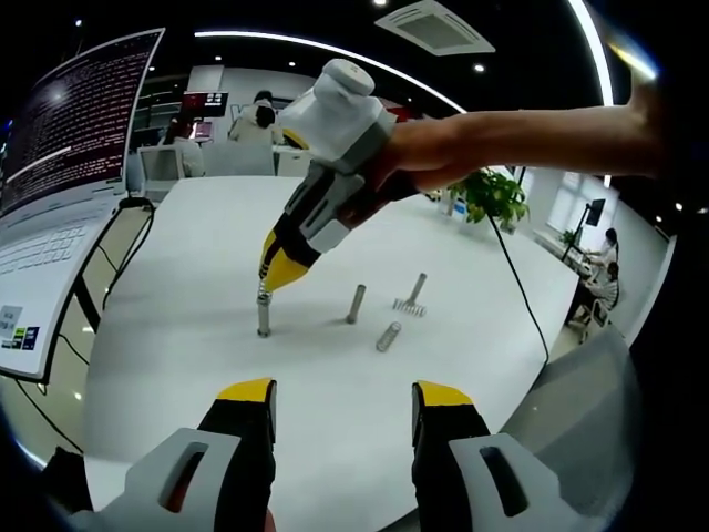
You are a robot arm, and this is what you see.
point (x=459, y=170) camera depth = 169 mm
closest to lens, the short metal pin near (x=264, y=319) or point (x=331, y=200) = point (x=331, y=200)
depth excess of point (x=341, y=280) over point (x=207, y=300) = 117 mm
